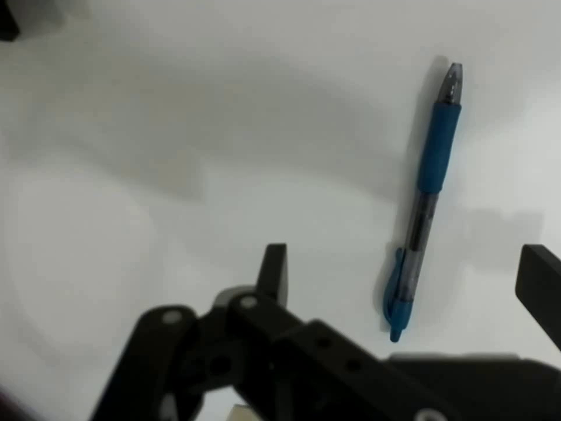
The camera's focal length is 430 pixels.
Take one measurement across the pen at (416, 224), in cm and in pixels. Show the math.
Real size ≈ 13.7 cm
Opposite edges: (390, 332), (457, 63)
Apparent size = sqrt((457 - 390)^2 + (332 - 63)^2) = 277 px
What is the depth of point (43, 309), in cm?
22.9
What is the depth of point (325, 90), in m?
0.18
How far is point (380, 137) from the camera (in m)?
0.19
